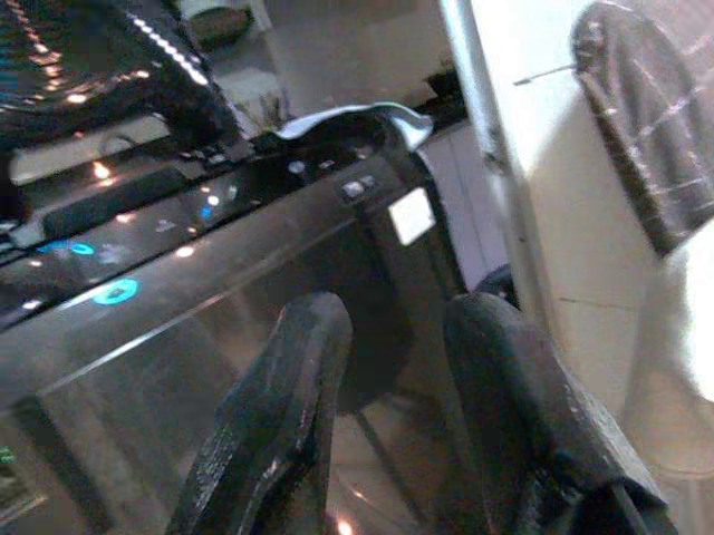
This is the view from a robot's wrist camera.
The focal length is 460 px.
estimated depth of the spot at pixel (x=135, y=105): 25 inches
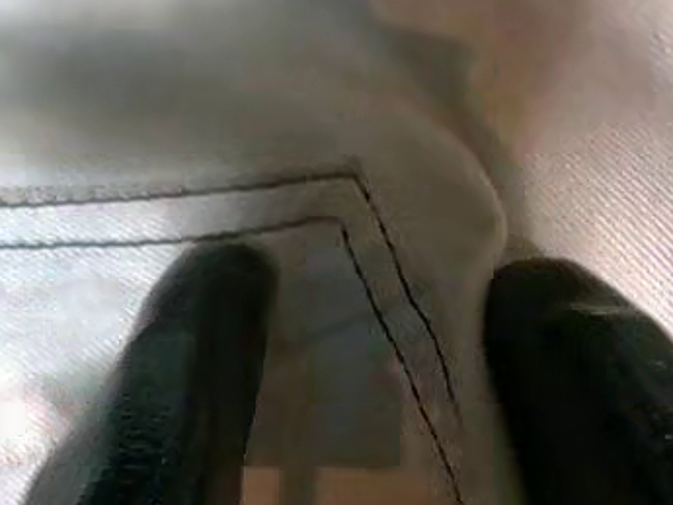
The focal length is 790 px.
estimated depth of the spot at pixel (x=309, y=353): 4 inches
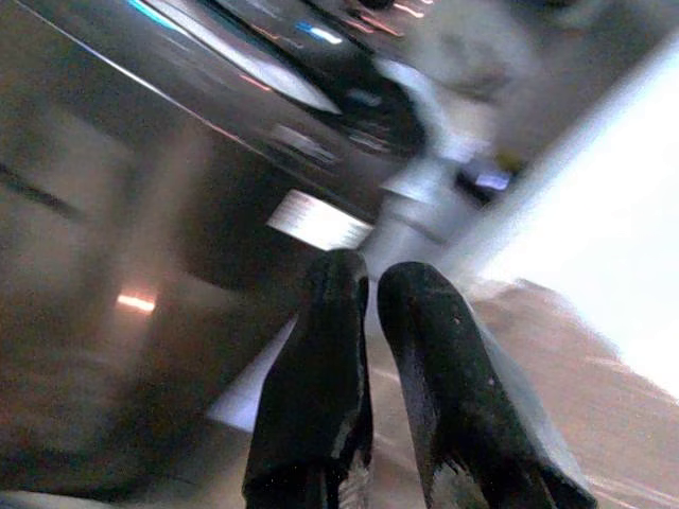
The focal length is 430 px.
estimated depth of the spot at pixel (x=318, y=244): 14 inches
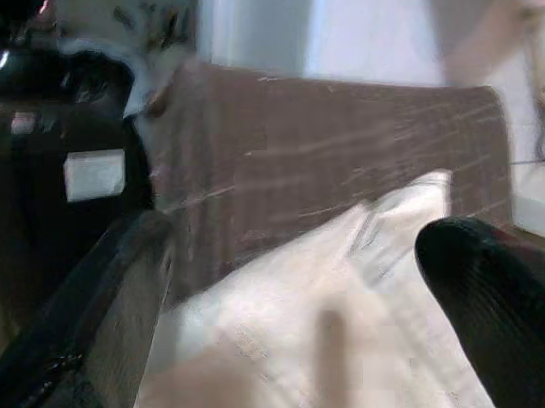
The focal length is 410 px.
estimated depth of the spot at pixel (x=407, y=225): 9 inches
